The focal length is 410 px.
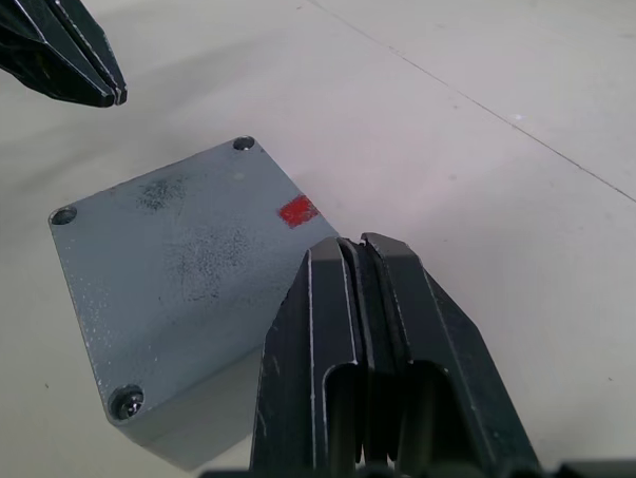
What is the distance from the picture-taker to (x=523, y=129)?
0.237 metres

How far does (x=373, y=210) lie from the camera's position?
0.197 metres

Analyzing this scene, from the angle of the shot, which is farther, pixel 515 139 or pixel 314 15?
pixel 314 15

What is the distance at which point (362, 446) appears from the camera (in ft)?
0.205

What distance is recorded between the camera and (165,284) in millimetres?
108

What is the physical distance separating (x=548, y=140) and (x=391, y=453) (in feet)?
0.731

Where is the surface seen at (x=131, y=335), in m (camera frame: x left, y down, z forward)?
(0.045, 0.023, 0.099)

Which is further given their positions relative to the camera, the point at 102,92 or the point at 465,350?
the point at 102,92

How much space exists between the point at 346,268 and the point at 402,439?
0.096ft

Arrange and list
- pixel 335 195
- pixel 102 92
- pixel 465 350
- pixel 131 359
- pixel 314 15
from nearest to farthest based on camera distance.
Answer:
pixel 465 350 < pixel 131 359 < pixel 102 92 < pixel 335 195 < pixel 314 15

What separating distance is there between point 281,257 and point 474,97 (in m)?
0.202

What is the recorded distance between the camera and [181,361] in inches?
3.71

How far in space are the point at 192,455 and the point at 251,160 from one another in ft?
0.304

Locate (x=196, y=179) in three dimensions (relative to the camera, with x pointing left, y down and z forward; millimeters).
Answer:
(39, -19, 133)

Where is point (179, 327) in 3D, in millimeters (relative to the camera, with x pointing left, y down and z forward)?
(34, 22, 99)

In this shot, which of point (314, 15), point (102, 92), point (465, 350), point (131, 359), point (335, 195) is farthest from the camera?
point (314, 15)

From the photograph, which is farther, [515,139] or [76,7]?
[515,139]

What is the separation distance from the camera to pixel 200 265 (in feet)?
0.364

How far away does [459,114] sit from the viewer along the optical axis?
0.799 ft

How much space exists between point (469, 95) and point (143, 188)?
210 millimetres

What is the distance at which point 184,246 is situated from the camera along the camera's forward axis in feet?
0.379

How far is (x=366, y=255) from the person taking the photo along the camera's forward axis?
8.1cm
